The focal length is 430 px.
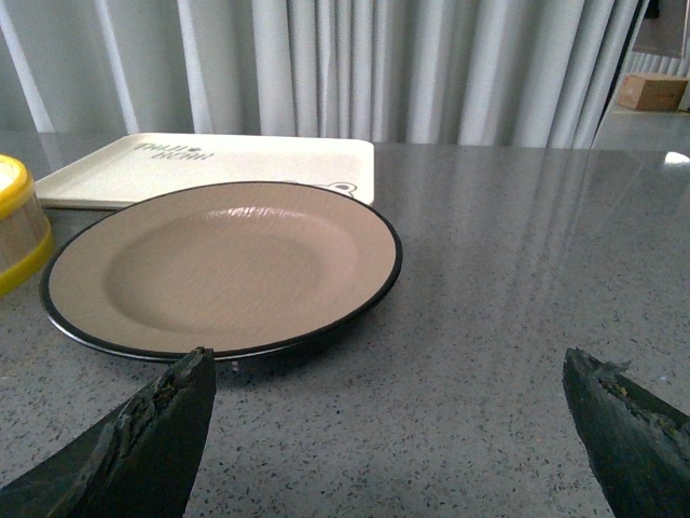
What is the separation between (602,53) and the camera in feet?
2.044

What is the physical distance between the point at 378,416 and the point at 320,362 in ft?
0.170

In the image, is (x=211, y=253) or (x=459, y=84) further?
(x=459, y=84)

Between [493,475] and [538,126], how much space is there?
645 mm

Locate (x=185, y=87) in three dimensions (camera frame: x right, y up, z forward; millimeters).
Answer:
(-264, 292, 706)

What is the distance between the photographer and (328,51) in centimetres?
63.4

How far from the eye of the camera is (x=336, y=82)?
66.8 centimetres

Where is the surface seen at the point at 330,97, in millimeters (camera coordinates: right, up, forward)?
(-24, 263, 675)

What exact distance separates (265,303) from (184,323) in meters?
0.052

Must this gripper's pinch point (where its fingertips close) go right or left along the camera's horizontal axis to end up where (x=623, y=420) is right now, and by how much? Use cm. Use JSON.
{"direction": "right", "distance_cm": 4.5}

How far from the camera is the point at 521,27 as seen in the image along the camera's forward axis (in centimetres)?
63.5

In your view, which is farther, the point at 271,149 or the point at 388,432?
the point at 271,149

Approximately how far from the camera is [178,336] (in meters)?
0.219

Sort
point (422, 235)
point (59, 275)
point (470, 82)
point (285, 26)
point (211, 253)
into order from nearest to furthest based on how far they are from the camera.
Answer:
point (59, 275) < point (211, 253) < point (422, 235) < point (285, 26) < point (470, 82)

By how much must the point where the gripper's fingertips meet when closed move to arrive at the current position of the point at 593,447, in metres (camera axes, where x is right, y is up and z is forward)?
(0.044, -0.016, -0.012)

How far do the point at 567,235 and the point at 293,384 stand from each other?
32.0 cm

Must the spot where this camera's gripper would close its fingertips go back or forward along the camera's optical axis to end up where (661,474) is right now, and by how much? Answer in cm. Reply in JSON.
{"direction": "back", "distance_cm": 2.8}

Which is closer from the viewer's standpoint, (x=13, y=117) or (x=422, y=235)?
(x=422, y=235)

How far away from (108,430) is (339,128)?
27.18 inches

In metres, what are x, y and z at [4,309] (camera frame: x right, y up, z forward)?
(-0.243, -0.032, 0.303)

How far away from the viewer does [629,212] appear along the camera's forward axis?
0.473 m

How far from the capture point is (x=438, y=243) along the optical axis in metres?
0.401

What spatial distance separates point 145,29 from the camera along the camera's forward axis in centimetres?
65.0

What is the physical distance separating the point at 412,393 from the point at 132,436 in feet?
0.627

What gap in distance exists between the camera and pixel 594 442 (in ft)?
0.289

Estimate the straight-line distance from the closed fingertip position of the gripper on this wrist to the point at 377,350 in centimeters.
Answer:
17.4

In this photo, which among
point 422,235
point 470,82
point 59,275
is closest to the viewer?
point 59,275
